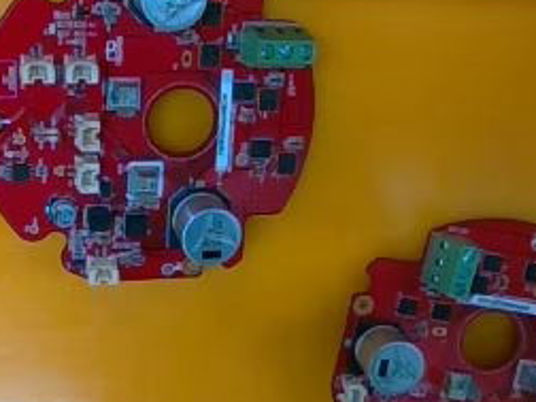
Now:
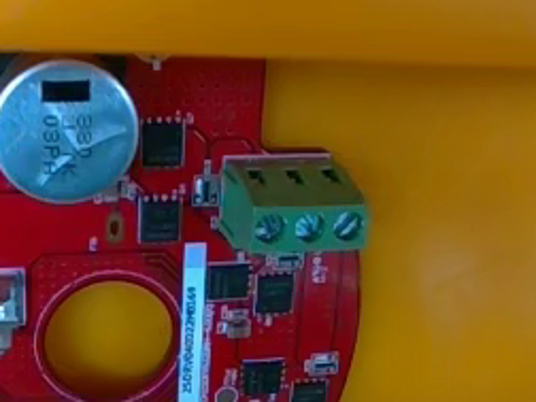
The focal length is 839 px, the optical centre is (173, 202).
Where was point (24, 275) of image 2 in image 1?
[140, 82]
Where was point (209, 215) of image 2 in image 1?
[234, 54]
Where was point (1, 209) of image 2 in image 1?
[130, 45]
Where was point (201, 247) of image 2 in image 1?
[230, 71]
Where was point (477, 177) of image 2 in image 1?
[375, 38]
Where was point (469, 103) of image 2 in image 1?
out of view
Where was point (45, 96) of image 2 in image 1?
out of view
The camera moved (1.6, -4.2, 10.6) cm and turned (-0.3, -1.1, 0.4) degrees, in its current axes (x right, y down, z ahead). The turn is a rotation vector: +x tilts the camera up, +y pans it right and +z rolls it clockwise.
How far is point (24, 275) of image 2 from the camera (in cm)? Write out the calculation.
In image 1: (140, 82)
Lens distortion: small
With the camera's turn undone = (140, 82) rotated by (0.3, 1.1, -0.4) degrees = (155, 78)
Disparity in y = 78 - 275 = -197 px
Pixels from centre = 78 - 202 = -124 px
Depth = (focal length * move down - pixels from centre * move ahead) / disparity = (839 * (-4.2) - (-124) * 10.6) / (-197) = (-3523.8 - (-1314.4)) / (-197) = -2209.4 / (-197) = 11.2 cm
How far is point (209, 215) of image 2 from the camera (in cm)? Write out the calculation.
In image 1: (234, 54)
Lens distortion: small
With the camera's turn undone = (234, 54) rotated by (0.3, 1.1, -0.4) degrees = (249, 49)
Disparity in y = 49 - 215 = -166 px
Pixels from centre = 49 - 202 = -153 px
Depth = (focal length * move down - pixels from centre * move ahead) / disparity = (839 * (-4.2) - (-153) * 10.6) / (-166) = (-3523.8 - (-1621.8)) / (-166) = -1902 / (-166) = 11.5 cm
